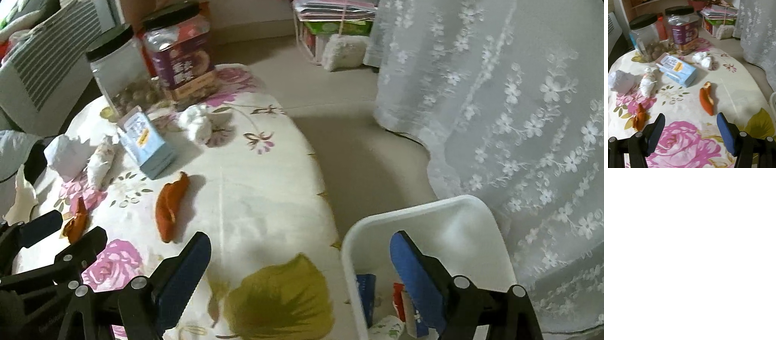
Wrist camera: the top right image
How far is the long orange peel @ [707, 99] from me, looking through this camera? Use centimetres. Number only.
22.5

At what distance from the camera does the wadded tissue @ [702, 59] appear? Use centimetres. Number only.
28.1

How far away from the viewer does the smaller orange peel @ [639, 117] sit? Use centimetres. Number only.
20.2

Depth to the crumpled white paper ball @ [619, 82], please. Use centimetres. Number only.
22.0

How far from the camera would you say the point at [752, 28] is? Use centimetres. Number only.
49.4

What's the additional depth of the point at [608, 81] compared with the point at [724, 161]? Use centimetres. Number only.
5.0

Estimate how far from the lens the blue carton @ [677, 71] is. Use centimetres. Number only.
26.2

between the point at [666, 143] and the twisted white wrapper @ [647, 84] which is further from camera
twisted white wrapper @ [647, 84]

